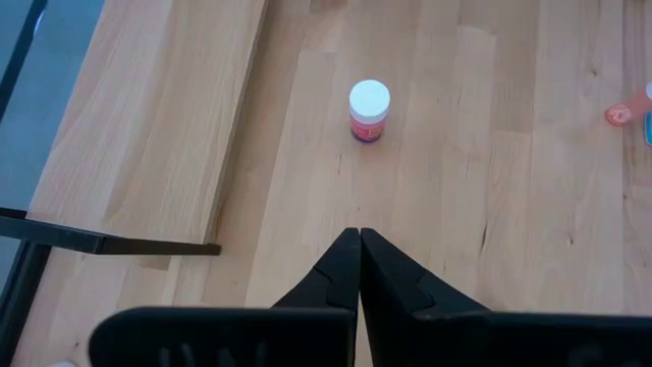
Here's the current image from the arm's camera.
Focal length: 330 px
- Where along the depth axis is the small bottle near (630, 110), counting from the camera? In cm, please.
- about 34.7 cm
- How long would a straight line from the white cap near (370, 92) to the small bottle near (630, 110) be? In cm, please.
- about 28.3 cm
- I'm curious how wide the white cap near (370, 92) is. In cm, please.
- about 3.8 cm
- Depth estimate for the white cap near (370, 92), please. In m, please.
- about 0.317 m
